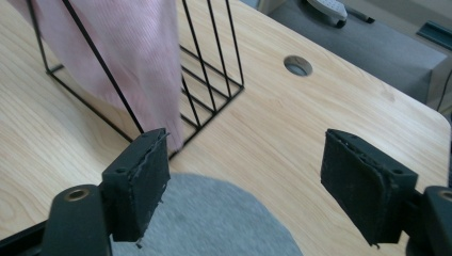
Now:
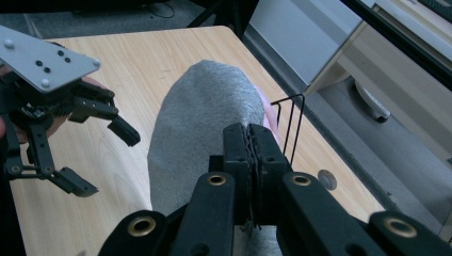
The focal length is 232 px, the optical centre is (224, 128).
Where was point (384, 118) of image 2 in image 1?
[343, 22]
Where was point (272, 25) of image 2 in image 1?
out of view
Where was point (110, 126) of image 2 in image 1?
out of view
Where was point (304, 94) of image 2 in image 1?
hidden
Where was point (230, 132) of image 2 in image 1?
moved
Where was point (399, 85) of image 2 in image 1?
out of view
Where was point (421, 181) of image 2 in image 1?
[395, 71]
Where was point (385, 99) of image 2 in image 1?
out of view
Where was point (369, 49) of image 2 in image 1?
out of view
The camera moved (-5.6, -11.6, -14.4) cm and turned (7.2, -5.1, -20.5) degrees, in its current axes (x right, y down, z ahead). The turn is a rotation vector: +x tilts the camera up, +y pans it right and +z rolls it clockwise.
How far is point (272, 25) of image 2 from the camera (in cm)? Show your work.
In image 1: out of view, so can't triangulate
Depth ≈ 171.9 cm
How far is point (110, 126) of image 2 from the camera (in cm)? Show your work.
In image 1: out of view, so can't triangulate
Depth ≈ 28.1 cm
